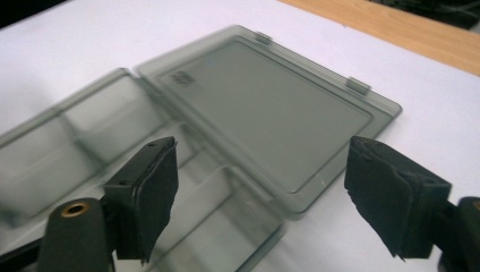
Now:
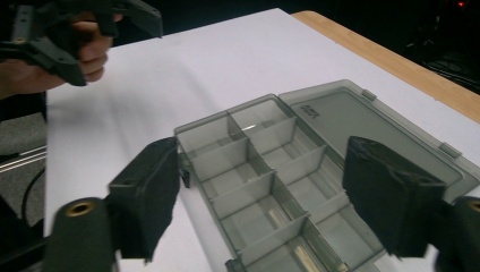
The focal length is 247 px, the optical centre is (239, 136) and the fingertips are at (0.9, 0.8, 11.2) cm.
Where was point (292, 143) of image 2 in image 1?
[167, 126]
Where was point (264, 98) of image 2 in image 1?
[112, 76]
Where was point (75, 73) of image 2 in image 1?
out of view
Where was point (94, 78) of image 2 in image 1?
out of view
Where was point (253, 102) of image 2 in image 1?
[95, 86]
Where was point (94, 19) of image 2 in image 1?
out of view
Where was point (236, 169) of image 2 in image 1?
[89, 182]
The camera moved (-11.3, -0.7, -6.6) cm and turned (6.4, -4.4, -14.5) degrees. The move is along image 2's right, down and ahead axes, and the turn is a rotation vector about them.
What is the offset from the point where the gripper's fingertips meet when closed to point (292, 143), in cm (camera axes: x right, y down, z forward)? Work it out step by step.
Match in image 1: (167, 126)
Lens distortion: small
With the camera's turn undone = (167, 126) rotated by (-6.4, 4.4, 14.5) degrees = (188, 138)
Parallax in x = 188 - 292 = -104 px
Pixels from centre = 188 - 239 = -51 px
Depth = (focal length × move right - pixels from centre × move ahead) / parallax = (247 × (-11.3) - (-51) × (-6.6)) / (-104) = (-2791.1 - 336.6) / (-104) = -3127.7 / (-104) = 30.1 cm
Right of the camera ≈ 6.6 cm
Down from the camera ≈ 0.8 cm
Offset = (right, down, depth) - fingertips = (6.6, 0.8, 30.1) - (0.9, 0.8, 11.2) = (5.7, 0.0, 18.9) cm
Between the fingers? no
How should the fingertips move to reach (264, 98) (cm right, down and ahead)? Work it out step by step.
Match in image 1: (112, 76)
Lens distortion: small
With the camera's turn undone = (112, 76) rotated by (-6.4, 4.4, 14.5) degrees = (152, 80)
Parallax in x = 152 - 264 = -112 px
Pixels from centre = 152 - 239 = -87 px
Depth = (focal length × move right - pixels from centre × move ahead) / parallax = (247 × (-11.3) - (-87) × (-6.6)) / (-112) = (-2791.1 - 574.2) / (-112) = -3365.3 / (-112) = 30.0 cm
Right of the camera = (x - centre x) × depth / focal length = (264 - 239) × 30.0 / 247 = 3.0 cm
Down from the camera = (y - centre y) × depth / focal length = (98 - 136) × 30.0 / 247 = -4.6 cm
Offset = (right, down, depth) - fingertips = (3.0, -4.6, 30.0) - (0.9, 0.8, 11.2) = (2.1, -5.4, 18.8) cm
Between the fingers? no
